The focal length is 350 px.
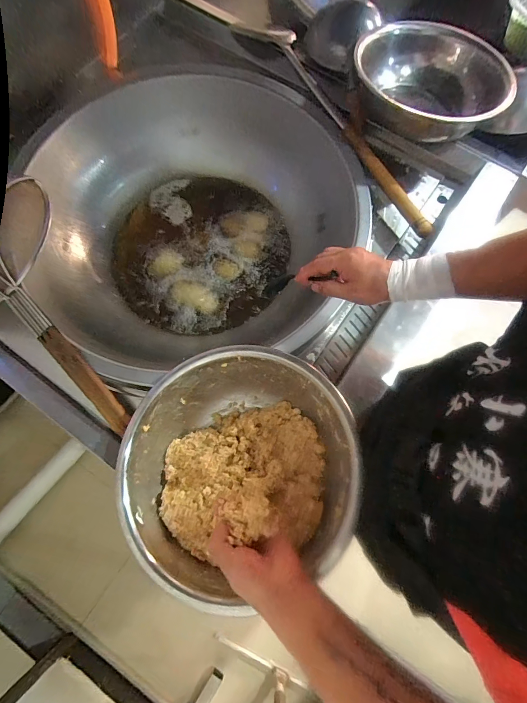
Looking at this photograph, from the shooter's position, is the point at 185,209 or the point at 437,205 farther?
the point at 185,209

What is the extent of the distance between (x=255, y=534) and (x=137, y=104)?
99.7 cm

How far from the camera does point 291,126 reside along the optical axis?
866mm

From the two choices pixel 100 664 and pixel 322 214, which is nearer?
pixel 322 214

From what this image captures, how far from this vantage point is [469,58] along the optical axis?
2.527ft

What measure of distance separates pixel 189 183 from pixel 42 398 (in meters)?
0.673

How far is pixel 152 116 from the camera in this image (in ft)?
2.915

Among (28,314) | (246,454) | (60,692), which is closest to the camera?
(246,454)

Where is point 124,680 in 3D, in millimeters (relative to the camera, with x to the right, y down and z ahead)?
(-447, 1062, 1123)

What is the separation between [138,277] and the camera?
89.5 centimetres

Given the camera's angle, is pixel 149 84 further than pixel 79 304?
Yes

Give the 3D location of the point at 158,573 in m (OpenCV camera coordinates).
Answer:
(-0.144, 0.303, 0.476)

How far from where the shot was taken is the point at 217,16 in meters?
0.959

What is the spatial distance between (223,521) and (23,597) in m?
1.239

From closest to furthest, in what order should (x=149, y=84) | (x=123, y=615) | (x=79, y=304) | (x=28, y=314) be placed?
(x=28, y=314)
(x=79, y=304)
(x=149, y=84)
(x=123, y=615)

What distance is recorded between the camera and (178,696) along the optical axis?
113.5 centimetres

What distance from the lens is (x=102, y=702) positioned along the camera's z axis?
1.019m

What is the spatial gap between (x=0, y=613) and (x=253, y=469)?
3.934ft

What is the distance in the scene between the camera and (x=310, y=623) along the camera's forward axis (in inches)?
14.08

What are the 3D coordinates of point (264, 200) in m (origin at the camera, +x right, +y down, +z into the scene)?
(0.004, -0.413, 0.956)

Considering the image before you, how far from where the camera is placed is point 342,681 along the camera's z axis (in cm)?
32.1

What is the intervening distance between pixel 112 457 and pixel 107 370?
15.6 centimetres

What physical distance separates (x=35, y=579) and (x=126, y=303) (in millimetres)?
1097
